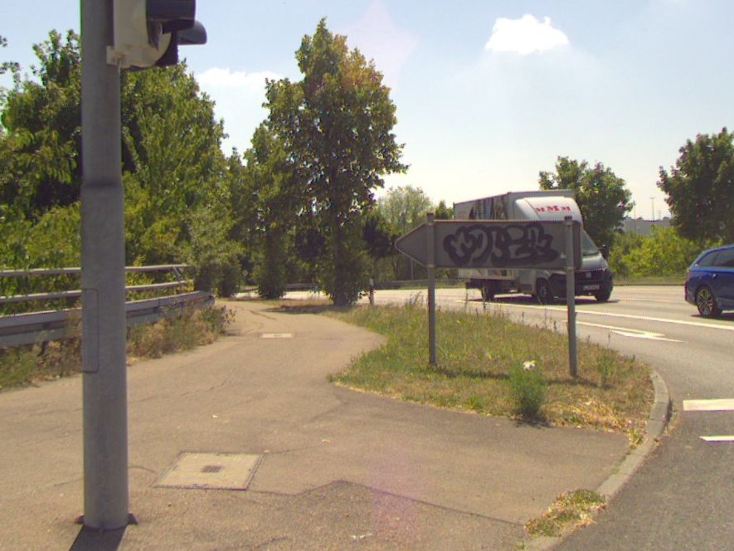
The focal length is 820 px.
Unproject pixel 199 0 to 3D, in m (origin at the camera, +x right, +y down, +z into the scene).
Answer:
(-0.85, -1.33, 4.03)

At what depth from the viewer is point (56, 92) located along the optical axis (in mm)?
18164

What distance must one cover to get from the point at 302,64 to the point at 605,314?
40.0ft

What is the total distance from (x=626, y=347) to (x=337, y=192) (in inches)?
517

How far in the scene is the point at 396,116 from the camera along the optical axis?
2464 cm

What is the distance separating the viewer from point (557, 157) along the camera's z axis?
60.0 m

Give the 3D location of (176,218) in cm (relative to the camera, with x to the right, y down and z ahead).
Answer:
(-366, -105, 1554)

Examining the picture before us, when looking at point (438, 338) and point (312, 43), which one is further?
point (312, 43)

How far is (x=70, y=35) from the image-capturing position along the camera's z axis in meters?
19.7

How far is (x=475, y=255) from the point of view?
8997 millimetres

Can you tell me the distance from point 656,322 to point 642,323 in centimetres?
41

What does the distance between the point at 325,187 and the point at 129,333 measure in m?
16.0

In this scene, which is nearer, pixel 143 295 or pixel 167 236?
pixel 143 295

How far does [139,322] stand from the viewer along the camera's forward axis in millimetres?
10091

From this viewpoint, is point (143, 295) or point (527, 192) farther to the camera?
point (527, 192)

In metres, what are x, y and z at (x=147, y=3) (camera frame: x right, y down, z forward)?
(-1.10, -1.31, 3.99)

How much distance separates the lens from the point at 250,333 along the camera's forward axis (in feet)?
43.5

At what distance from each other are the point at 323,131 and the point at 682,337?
16.4m

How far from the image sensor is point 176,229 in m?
15.4

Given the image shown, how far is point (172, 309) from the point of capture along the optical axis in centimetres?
1160

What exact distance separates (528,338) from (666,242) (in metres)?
67.3

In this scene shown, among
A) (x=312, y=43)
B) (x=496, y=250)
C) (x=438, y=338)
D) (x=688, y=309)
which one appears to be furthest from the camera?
(x=312, y=43)

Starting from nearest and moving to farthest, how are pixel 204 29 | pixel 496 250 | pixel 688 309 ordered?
1. pixel 204 29
2. pixel 496 250
3. pixel 688 309
